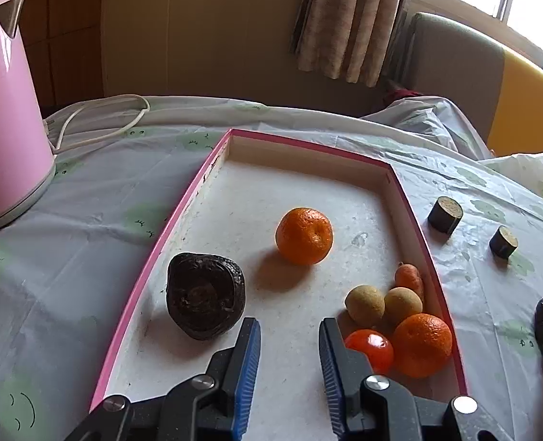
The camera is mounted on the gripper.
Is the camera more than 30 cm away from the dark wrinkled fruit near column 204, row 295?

nope

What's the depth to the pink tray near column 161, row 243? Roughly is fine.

roughly 18 cm

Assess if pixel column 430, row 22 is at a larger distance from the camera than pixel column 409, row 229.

yep

